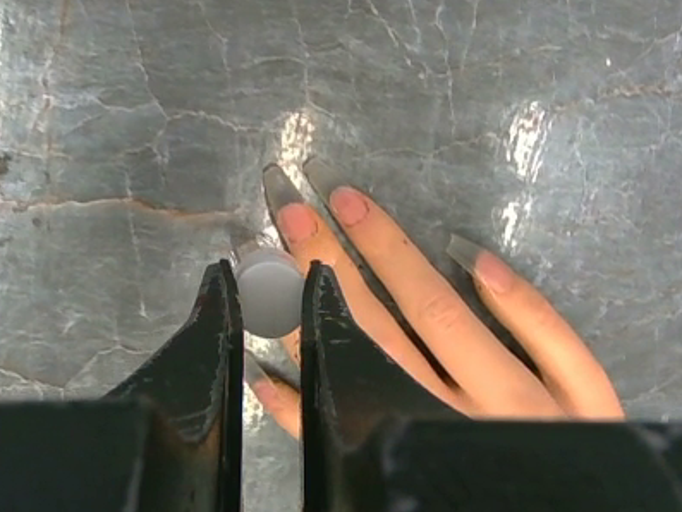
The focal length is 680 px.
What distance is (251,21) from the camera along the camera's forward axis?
0.181 meters

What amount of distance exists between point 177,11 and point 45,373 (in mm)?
111

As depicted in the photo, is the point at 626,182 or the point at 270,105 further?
the point at 626,182

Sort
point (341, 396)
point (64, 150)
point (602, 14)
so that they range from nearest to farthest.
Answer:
point (341, 396), point (64, 150), point (602, 14)

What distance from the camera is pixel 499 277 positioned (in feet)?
0.717

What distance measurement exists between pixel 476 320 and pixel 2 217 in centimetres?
14.0

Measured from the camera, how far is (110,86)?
0.174 meters

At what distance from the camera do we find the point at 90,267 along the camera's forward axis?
188 millimetres

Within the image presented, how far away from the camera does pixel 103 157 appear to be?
179 mm

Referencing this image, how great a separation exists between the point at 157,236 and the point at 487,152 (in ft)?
0.352

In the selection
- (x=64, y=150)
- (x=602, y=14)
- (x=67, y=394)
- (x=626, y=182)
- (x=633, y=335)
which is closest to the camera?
(x=64, y=150)

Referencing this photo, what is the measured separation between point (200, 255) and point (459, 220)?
0.279 feet

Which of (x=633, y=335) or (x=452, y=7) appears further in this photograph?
(x=633, y=335)

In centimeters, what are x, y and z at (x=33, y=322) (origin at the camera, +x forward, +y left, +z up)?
(18.7, 8.8, -1.9)

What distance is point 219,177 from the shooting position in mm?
192

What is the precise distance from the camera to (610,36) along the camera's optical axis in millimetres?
221

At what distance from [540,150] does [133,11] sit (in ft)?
0.446

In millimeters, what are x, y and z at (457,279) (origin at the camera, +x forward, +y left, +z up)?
(227, -38, -7)

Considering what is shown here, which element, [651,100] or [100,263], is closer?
[100,263]

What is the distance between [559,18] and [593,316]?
10.8cm

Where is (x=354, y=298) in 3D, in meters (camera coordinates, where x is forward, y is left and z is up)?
(0.202, -0.004, -0.012)

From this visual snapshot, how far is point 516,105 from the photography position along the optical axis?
0.217m

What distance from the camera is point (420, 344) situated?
0.216 metres
